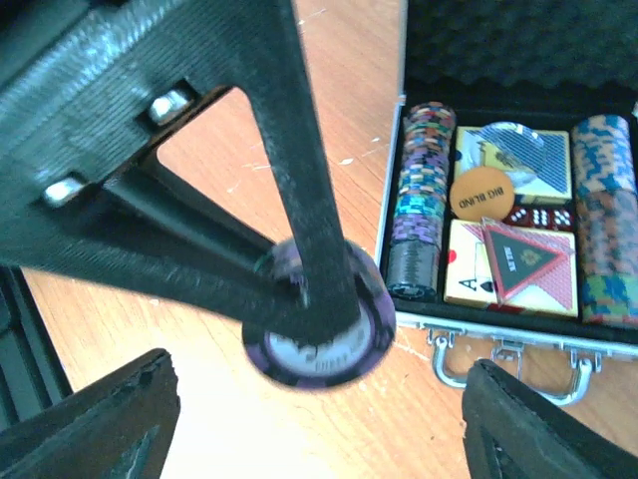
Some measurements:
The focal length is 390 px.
> Please determine how far apart the spot at (498, 329) and the orange disc at (481, 193) are.
about 10.9 centimetres
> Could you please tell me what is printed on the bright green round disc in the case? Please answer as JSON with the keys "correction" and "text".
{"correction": "The round disc with printing in the case is orange, not bright green.", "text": "BIG BLIND"}
> What's the camera's distance to pixel (510, 222)?
about 31.5 centimetres
> nearer the camera? pixel (216, 21) or the spot at (498, 329)
pixel (216, 21)
> How much distance separates the camera from the dark triangular token at (523, 262)?
about 28.8 centimetres
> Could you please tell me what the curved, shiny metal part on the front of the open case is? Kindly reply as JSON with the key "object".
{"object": "carrying handle"}
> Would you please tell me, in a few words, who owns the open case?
Can't tell from the photo.
